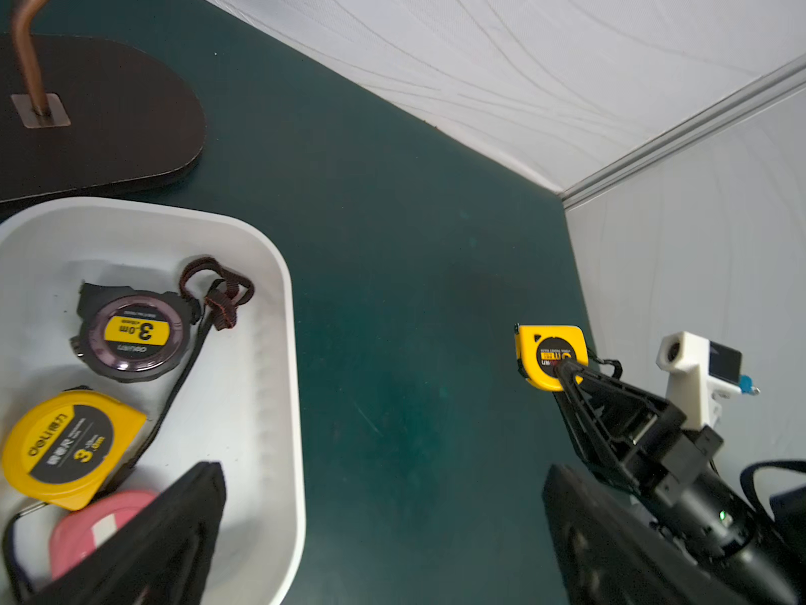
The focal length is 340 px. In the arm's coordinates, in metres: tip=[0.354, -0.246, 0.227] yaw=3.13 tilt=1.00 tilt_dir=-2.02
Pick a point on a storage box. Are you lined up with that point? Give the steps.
Storage box: at (242, 376)
Spot straight below the gripper: (234, 460)
Error right in the image ≈ -0.004 m
Error up in the image ≈ 0.059 m
Image right, in the arm's axes = (cos(yaw), sin(yaw)) = (cos(3.13), sin(3.13)) = (-1.000, 0.012)
Image up, in the arm's axes = (-sin(yaw), cos(yaw)) = (-0.012, -1.000)
Move = error right × image right + error up × image up = -0.004 × (-1.000, 0.012) + 0.059 × (-0.012, -1.000) = (0.003, -0.059) m
Goal = tip + move = (0.354, -0.246) + (0.003, -0.059) = (0.357, -0.305) m
Distance to move = √(0.003² + (-0.059)²) = 0.059 m
Lined up (within 0.02 m)? 0.059 ≥ 0.02, so no
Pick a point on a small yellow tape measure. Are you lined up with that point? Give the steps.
Small yellow tape measure: at (548, 356)
Spot straight below the gripper: (234, 460)
Error right in the image ≈ 0.219 m
Error up in the image ≈ 0.077 m
Image right, in the arm's axes = (cos(yaw), sin(yaw)) = (cos(3.13), sin(3.13)) = (-1.000, 0.012)
Image up, in the arm's axes = (-sin(yaw), cos(yaw)) = (-0.012, -1.000)
Move = error right × image right + error up × image up = 0.219 × (-1.000, 0.012) + 0.077 × (-0.012, -1.000) = (-0.220, -0.074) m
Goal = tip + move = (0.354, -0.246) + (-0.220, -0.074) = (0.134, -0.320) m
Distance to move = √((-0.220)² + (-0.074)²) = 0.232 m
Lined up (within 0.02 m)? 0.232 ≥ 0.02, so no
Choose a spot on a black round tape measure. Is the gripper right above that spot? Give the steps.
Black round tape measure: at (135, 335)
Spot straight below the gripper: (234, 460)
Error right in the image ≈ -0.079 m
Error up in the image ≈ 0.071 m
Image right, in the arm's axes = (cos(yaw), sin(yaw)) = (cos(3.13), sin(3.13)) = (-1.000, 0.012)
Image up, in the arm's axes = (-sin(yaw), cos(yaw)) = (-0.012, -1.000)
Move = error right × image right + error up × image up = -0.079 × (-1.000, 0.012) + 0.071 × (-0.012, -1.000) = (0.078, -0.072) m
Goal = tip + move = (0.354, -0.246) + (0.078, -0.072) = (0.432, -0.318) m
Distance to move = √(0.078² + (-0.072)²) = 0.106 m
Lined up (within 0.02 m)? 0.106 ≥ 0.02, so no
